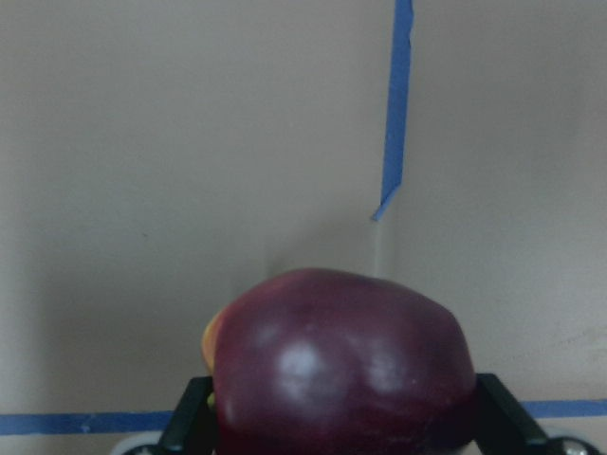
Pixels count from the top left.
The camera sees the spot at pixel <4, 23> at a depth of 6.8 inches.
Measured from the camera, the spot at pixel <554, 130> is 8.3 inches away.
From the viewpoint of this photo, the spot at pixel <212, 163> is 7.5 inches away.
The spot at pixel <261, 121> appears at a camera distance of 7.5 inches.
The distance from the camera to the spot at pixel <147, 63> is 7.1 inches.
